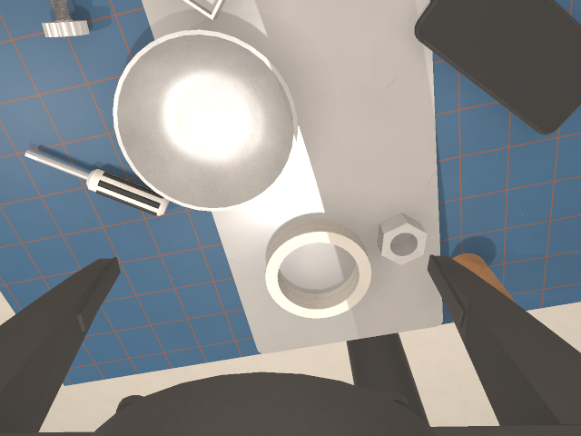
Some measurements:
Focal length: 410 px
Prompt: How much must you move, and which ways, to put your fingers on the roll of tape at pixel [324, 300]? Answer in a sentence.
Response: Travel 4.2 cm right, 19.5 cm down and 22.1 cm forward.

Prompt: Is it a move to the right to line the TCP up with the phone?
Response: Yes

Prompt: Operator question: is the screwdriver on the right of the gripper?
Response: No

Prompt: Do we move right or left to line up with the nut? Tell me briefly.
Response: Right, no doubt.

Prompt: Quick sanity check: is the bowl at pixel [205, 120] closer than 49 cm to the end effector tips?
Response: Yes

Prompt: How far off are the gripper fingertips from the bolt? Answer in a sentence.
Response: The gap is 26.0 cm.

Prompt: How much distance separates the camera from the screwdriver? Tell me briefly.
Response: About 34.5 cm from the camera.

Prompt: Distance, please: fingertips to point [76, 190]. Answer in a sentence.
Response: Distance is 30.8 cm.

